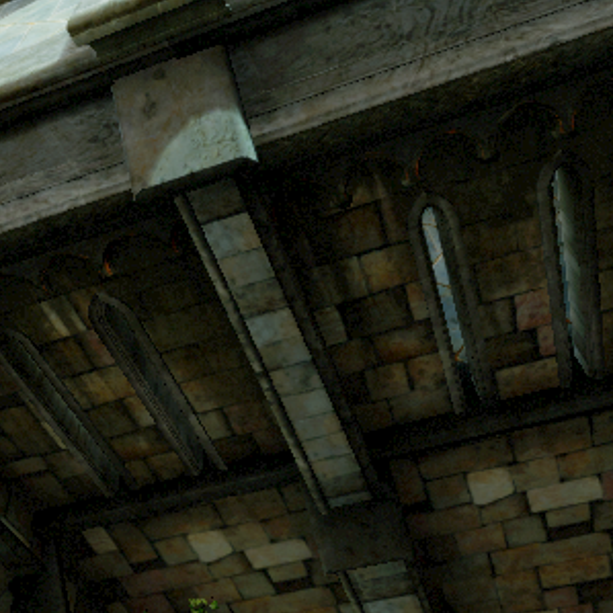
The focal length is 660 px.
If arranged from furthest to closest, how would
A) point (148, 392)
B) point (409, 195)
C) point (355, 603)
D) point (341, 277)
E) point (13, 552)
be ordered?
point (355, 603) → point (13, 552) → point (148, 392) → point (341, 277) → point (409, 195)

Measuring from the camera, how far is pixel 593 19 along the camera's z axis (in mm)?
3989

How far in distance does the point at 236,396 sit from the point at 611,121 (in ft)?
12.4

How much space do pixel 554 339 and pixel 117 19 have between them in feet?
15.0

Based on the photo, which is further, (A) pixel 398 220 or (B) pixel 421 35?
(A) pixel 398 220

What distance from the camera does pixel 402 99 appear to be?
411cm

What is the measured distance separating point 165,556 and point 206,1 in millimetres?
6255

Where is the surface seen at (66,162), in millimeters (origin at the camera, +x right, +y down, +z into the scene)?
(-1683, -1007, 4318)

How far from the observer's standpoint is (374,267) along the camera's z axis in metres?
5.41

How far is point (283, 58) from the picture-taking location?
4041mm

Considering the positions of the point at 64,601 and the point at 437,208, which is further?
the point at 64,601

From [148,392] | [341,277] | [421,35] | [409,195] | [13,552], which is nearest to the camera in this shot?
[421,35]

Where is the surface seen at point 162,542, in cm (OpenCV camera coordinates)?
(-165, 258, 755)

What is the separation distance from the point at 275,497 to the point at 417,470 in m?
1.48

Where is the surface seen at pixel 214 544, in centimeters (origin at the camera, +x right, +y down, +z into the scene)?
(-108, 260, 762)

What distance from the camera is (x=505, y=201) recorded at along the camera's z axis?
16.9 ft

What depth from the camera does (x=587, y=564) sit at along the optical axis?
27.0 ft

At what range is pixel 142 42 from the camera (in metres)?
3.65

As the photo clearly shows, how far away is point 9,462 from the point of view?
6554 millimetres

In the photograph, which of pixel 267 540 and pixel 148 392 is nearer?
pixel 148 392

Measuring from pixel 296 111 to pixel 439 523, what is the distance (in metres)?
5.15

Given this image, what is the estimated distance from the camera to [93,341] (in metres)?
5.60

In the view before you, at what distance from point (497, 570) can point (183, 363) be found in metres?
4.61
